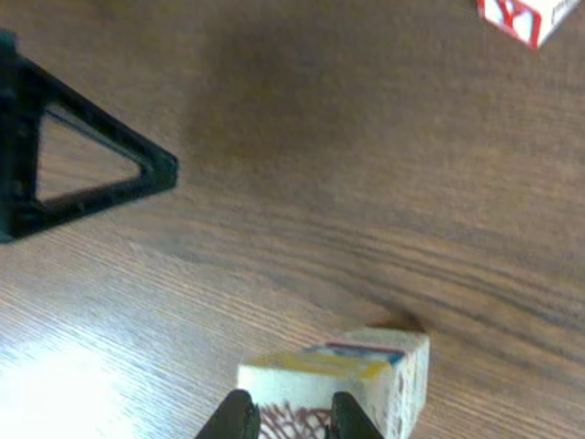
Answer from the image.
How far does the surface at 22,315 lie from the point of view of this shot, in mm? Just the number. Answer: 294
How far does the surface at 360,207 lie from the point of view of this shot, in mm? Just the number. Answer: 231
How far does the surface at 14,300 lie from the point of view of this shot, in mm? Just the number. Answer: 298
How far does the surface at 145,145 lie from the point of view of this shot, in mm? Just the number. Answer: 215
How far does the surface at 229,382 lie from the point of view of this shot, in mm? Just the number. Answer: 241
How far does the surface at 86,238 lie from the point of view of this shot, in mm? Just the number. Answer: 285
